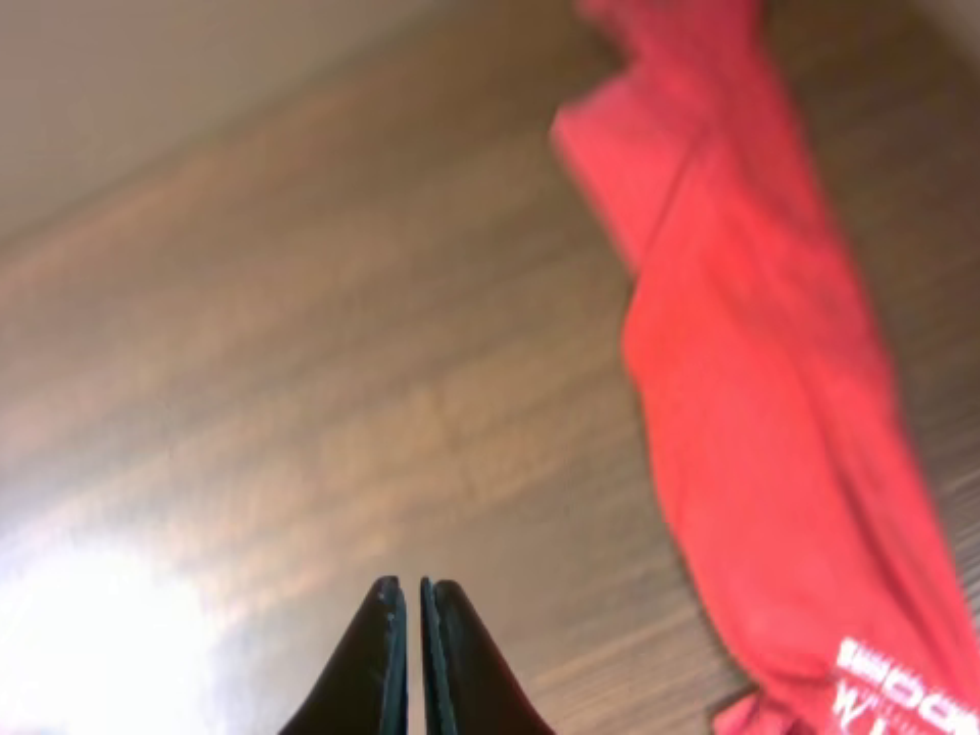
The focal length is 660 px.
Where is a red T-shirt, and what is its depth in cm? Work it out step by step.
Position in the image: (760, 409)
Edge pixels: (644, 407), (880, 342)
Size in the image = √((880 - 644)² + (407 - 342)²) = 245 px
Actual size ≈ 16.3 cm
Distance = focal length × actual size / size in the image = 660 × 16.3 / 245 = 43.9 cm
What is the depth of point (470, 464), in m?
0.480
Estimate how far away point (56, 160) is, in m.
0.526
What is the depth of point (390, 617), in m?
0.079
